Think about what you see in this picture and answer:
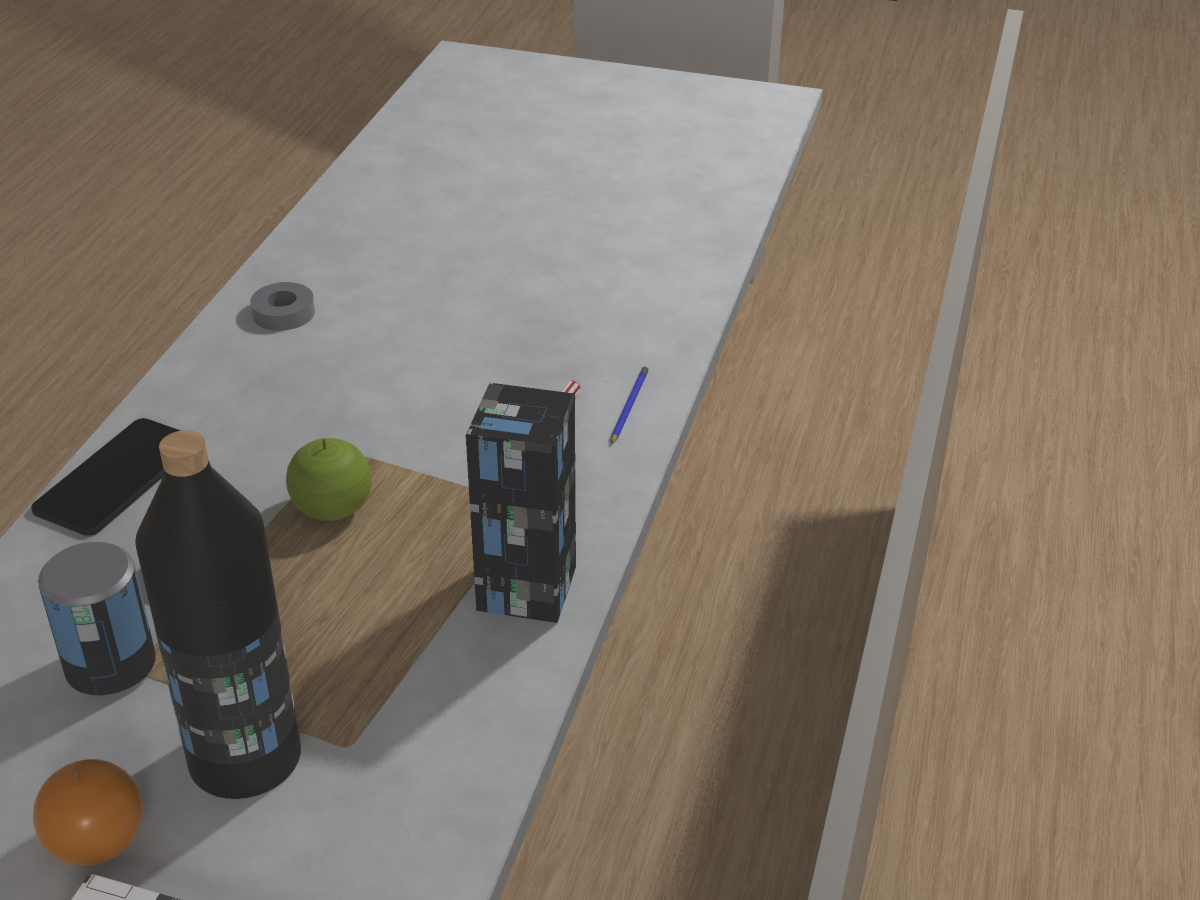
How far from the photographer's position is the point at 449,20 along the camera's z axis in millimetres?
4105

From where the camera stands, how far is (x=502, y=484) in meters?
1.290

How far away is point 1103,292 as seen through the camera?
310.0 cm

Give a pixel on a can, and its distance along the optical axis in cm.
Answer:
(97, 618), 124.9 cm

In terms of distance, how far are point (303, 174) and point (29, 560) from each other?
214.4 centimetres

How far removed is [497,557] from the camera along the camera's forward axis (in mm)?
1341

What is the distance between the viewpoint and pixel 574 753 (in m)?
2.179

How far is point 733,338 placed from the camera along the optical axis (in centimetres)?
297.0

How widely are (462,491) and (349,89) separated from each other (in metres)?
2.489

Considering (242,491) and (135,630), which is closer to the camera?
(135,630)

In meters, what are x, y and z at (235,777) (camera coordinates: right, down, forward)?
(-0.276, 0.248, 1.207)

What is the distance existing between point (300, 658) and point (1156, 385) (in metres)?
1.988

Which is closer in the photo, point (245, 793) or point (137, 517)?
point (245, 793)

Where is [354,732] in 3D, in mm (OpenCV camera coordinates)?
(-196, 226, 1275)

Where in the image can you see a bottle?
(217, 625)

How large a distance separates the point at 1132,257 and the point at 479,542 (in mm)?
2252

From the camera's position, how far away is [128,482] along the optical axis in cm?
151.0

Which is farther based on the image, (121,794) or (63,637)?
(63,637)

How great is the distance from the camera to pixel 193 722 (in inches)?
46.28
